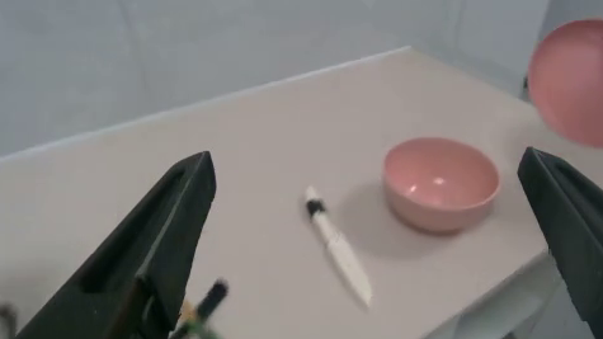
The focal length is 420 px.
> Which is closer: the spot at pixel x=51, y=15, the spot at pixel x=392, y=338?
spot at pixel x=392, y=338
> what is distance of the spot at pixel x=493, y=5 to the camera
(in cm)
109.9
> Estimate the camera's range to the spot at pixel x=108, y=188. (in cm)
61.8
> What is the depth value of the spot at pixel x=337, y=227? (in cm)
53.8
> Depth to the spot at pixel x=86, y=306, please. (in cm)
7.6
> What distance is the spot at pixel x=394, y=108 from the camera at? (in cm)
80.1
